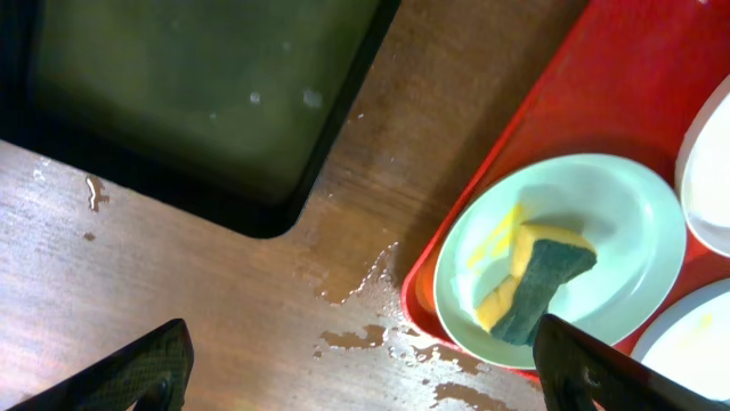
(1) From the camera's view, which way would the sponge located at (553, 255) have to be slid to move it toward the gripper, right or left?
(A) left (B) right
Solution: (A) left
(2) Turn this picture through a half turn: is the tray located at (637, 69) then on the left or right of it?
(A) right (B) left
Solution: (B) left
